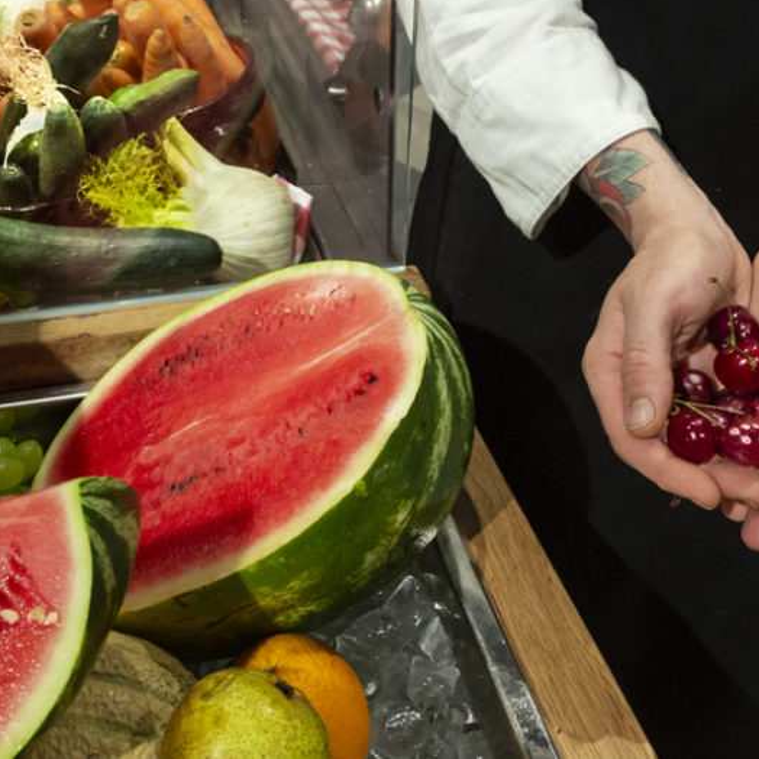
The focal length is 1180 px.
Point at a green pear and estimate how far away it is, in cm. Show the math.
Pixel: (245, 720)
Edge pixels: (168, 719), (325, 723)
Span in pixels = sqrt((325 - 168)**2 + (723 - 719)**2) = 157 px
Real span ~ 6.9 cm
Distance = focal length * real span / span in pixels = 1180 * 6.9 / 157 = 51.9 cm
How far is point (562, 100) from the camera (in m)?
0.814
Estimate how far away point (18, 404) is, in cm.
75.0
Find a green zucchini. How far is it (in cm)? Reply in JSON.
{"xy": [65, 254], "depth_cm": 79.5}
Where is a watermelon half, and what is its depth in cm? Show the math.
Pixel: (275, 449)
Edge pixels: (116, 625), (442, 315)
Span in pixels = sqrt((442 - 116)**2 + (625 - 315)**2) = 450 px
Real span ~ 24.8 cm
Distance = focal length * real span / span in pixels = 1180 * 24.8 / 450 = 65.0 cm
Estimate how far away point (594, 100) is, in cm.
80.9
